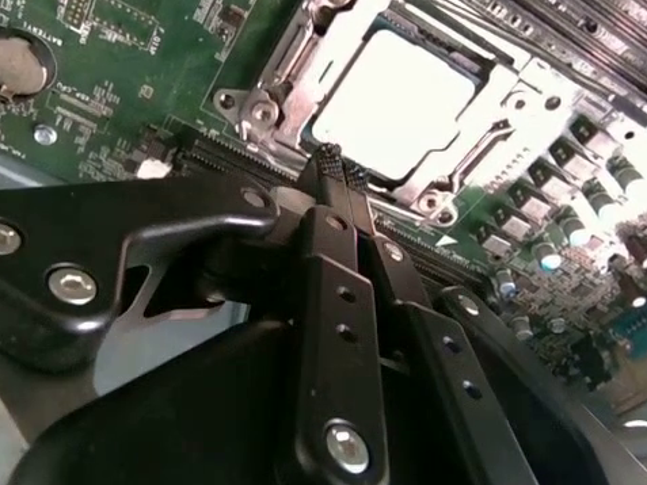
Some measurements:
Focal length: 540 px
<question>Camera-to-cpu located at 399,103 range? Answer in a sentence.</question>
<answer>The distance from the camera to the cpu located at 399,103 is 17.4 centimetres.</answer>
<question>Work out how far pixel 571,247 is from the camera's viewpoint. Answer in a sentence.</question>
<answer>The distance from the camera to pixel 571,247 is 22.3 centimetres.</answer>
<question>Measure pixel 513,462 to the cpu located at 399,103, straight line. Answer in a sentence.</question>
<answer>As the crow flies, pixel 513,462 to the cpu located at 399,103 is 12.4 centimetres.</answer>
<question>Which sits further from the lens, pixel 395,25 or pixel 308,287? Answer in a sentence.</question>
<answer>When pixel 308,287 and pixel 395,25 are compared by camera distance, the farther is pixel 395,25.</answer>
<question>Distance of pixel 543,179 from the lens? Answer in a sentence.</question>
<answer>The depth of pixel 543,179 is 19.7 centimetres.</answer>
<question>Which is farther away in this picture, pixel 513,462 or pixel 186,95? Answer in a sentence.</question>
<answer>Of pixel 513,462 and pixel 186,95, the camera is farther from pixel 186,95.</answer>
